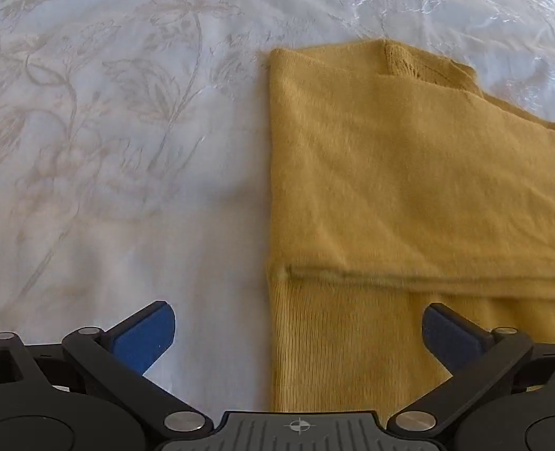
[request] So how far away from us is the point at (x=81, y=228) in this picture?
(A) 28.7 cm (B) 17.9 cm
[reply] (B) 17.9 cm
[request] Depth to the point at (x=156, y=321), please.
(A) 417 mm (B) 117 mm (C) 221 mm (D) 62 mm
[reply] (B) 117 mm
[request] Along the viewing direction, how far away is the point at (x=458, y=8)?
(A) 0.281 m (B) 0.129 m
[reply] (A) 0.281 m
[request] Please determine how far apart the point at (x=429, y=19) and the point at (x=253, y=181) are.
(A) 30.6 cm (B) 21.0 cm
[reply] (B) 21.0 cm
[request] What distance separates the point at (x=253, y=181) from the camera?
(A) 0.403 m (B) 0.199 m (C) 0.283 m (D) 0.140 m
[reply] (B) 0.199 m
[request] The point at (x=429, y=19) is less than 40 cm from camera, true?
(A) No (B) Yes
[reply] (B) Yes
